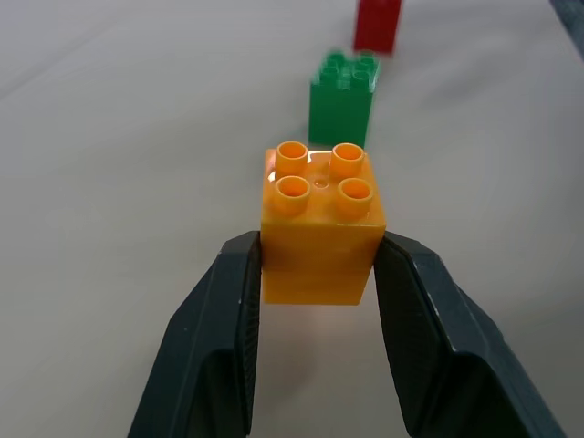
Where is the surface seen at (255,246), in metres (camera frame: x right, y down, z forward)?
(-0.009, 0.007, 0.092)

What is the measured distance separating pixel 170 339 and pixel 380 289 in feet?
0.178

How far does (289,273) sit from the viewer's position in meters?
0.104

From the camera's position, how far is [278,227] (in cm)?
9.3

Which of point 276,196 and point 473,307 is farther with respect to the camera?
point 276,196

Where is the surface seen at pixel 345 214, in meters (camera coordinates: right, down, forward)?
(0.014, -0.001, 0.093)

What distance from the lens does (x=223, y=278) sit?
0.073 meters

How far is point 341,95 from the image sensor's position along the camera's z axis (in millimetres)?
175

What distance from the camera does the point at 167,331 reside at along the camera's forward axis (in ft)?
0.212

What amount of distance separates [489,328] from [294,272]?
5.4 centimetres

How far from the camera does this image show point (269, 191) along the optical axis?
101mm

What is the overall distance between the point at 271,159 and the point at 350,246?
0.124 feet

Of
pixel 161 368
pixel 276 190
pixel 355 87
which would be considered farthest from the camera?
pixel 355 87

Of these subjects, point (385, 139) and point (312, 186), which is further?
point (385, 139)

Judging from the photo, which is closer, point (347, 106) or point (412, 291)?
point (412, 291)

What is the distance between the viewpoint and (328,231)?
9.3 cm

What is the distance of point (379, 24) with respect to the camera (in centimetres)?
25.5

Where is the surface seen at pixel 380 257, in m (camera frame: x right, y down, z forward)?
(0.023, 0.010, 0.096)

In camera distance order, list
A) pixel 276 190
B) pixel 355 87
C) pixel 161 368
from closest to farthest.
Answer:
pixel 161 368, pixel 276 190, pixel 355 87

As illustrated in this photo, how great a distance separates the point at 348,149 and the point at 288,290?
4.5cm

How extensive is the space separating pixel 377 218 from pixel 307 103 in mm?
153

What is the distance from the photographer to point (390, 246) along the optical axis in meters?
0.090
